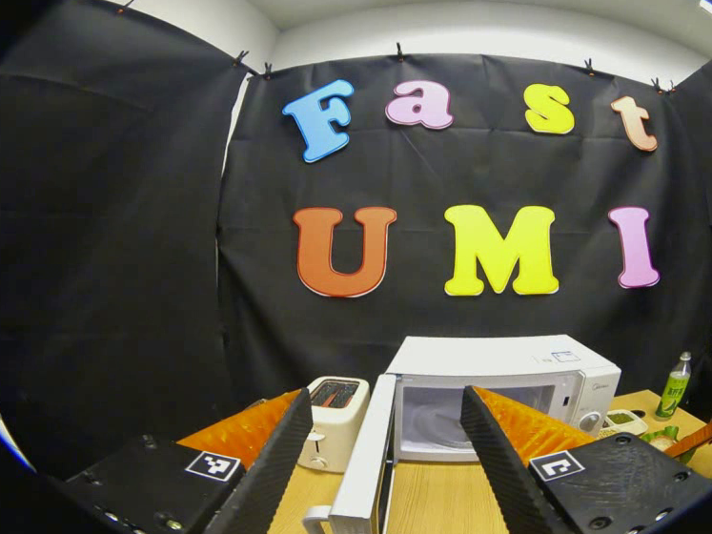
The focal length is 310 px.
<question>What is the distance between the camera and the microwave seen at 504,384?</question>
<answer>approximately 38.0 cm</answer>
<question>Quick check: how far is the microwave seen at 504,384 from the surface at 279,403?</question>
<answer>approximately 38.1 cm</answer>
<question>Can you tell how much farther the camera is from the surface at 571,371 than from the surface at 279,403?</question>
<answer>approximately 23.1 cm</answer>
